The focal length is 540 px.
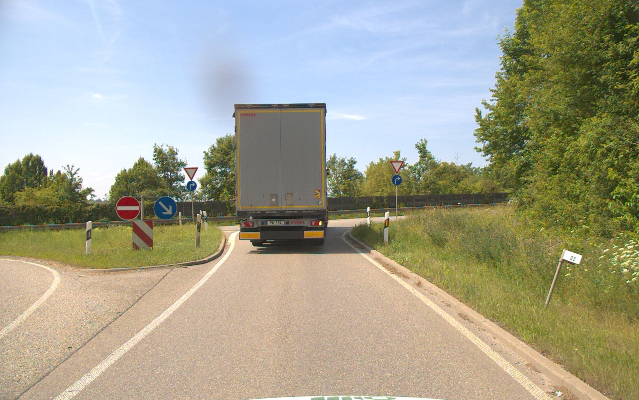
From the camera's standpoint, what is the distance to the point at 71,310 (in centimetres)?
746

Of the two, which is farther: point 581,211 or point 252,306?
point 581,211

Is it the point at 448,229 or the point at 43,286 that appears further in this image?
the point at 448,229

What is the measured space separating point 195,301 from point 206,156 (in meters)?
53.1

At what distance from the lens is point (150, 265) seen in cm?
1190

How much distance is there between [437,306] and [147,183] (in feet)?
169

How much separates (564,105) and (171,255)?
13856 mm

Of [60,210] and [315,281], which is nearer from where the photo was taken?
[315,281]

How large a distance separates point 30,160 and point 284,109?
5800 cm

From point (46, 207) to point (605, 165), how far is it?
3682 cm

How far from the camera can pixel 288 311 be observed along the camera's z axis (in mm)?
7336

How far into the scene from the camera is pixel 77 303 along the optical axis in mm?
7989

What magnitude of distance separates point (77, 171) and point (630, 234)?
147 ft

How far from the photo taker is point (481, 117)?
32.2 metres

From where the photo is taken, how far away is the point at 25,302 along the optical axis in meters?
8.22

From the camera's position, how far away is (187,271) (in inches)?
440

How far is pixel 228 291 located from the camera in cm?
878

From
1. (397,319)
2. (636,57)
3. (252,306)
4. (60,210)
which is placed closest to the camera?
(397,319)

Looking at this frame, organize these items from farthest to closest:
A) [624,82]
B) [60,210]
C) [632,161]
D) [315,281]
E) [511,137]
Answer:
[60,210] > [511,137] > [624,82] > [632,161] > [315,281]

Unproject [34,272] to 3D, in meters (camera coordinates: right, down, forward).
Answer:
(-6.81, 1.69, 12.59)

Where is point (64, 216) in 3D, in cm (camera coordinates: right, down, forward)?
(-1872, 136, 3862)

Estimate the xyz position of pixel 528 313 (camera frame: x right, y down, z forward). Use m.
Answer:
(2.38, 1.30, 6.28)

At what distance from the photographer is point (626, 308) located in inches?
304
